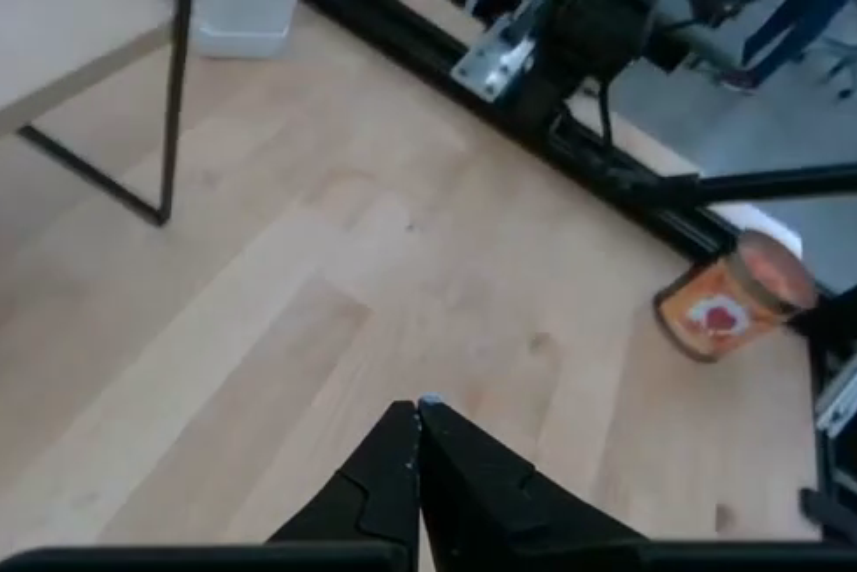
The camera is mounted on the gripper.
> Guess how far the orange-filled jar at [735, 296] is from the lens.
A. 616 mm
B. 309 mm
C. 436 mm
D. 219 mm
C. 436 mm
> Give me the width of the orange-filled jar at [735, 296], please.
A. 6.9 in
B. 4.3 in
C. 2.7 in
C. 2.7 in
